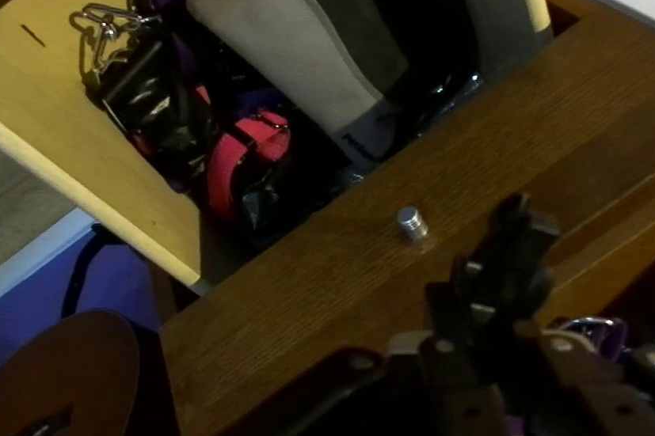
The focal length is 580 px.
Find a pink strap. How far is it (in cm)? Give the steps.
Position in the image: (263, 126)
Edges: (208, 200), (277, 114)
Span in the image = √((277 - 208)² + (200 - 114)²) = 110 px
Real span ≈ 9.2 cm
Distance = focal length × real span / span in the image = 580 × 9.2 / 110 = 48.5 cm
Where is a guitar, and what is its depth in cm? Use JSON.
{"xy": [62, 434], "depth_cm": 75.3}
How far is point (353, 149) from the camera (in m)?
0.479
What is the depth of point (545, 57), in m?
0.358
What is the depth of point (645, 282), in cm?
32.0
